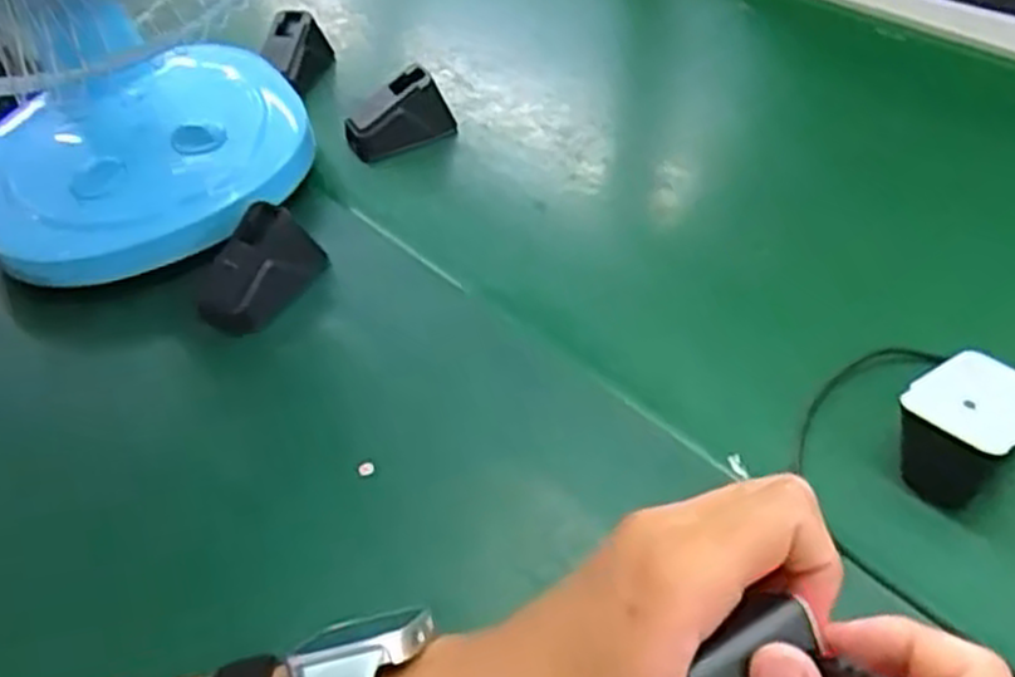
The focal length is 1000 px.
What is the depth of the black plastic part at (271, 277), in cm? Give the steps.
Edge pixels: (301, 225), (205, 321)
Actual size ≈ 7.4 cm
Size in the image = sqrt((301 - 205)^2 + (321 - 225)^2) = 136 px
Distance = focal length * actual size / size in the image = 1000 * 7.4 / 136 = 54.4 cm
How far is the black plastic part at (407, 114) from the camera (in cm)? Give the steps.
Edge pixels: (348, 145), (442, 95)
Actual size ≈ 7.0 cm
Size in the image = sqrt((442 - 348)^2 + (145 - 95)^2) = 106 px
Distance = focal length * actual size / size in the image = 1000 * 7.0 / 106 = 66.0 cm
